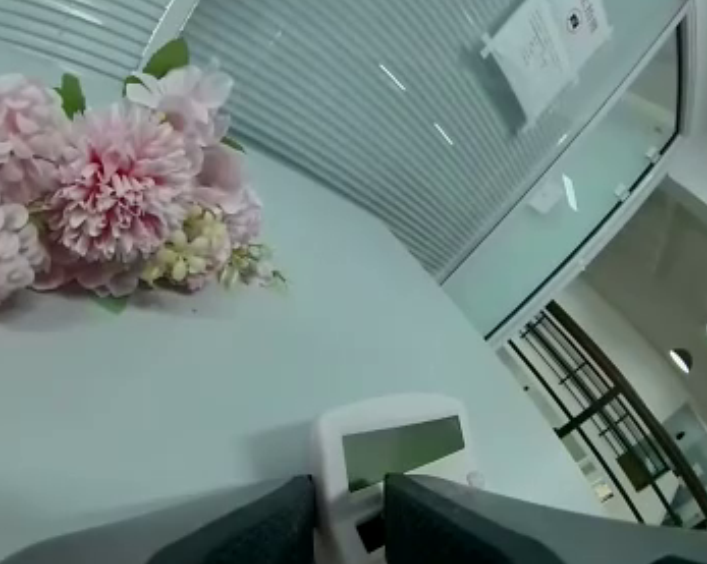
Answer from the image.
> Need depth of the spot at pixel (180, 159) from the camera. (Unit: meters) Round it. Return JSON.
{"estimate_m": 0.12}
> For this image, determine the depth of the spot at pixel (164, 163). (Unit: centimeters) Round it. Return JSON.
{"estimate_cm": 11}
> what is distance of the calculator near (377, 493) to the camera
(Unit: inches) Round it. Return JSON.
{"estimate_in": 4}
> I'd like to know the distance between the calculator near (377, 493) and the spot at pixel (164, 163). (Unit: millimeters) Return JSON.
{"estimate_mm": 152}
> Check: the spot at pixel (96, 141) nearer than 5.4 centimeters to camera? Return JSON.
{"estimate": false}
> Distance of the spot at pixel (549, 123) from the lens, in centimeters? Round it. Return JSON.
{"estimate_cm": 92}
